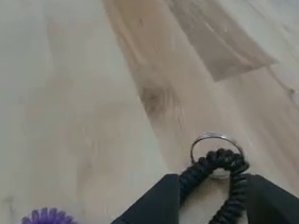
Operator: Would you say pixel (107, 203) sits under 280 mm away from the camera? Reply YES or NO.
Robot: YES.
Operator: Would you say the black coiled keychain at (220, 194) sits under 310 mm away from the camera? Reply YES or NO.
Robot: YES.
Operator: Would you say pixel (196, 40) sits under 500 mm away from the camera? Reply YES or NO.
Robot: YES.
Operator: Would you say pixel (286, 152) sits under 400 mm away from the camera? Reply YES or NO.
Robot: YES.
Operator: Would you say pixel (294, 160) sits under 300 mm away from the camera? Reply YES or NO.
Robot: YES.
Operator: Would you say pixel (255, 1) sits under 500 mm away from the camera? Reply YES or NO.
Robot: YES.
